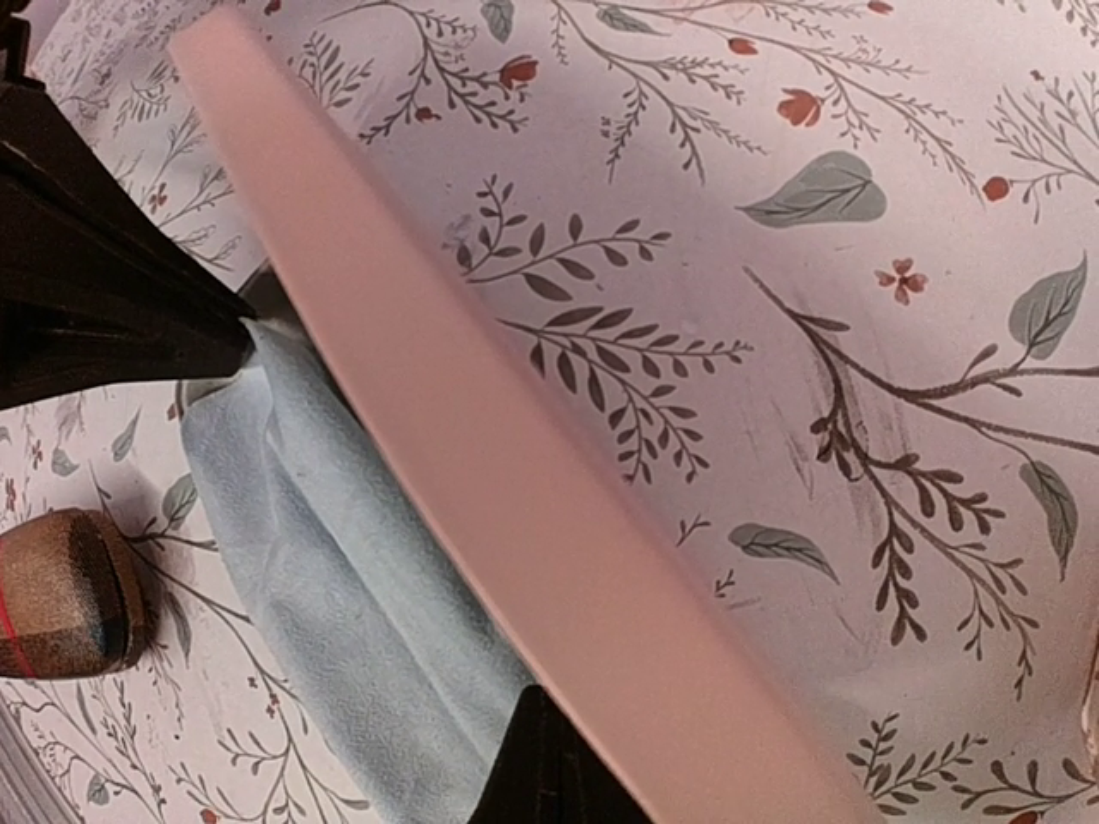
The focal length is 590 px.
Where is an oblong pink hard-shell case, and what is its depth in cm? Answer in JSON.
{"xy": [680, 711], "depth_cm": 3.9}
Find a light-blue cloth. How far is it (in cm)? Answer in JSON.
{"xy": [406, 677], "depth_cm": 11.9}
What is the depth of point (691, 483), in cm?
12.0
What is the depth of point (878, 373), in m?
0.11
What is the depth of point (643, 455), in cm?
12.3
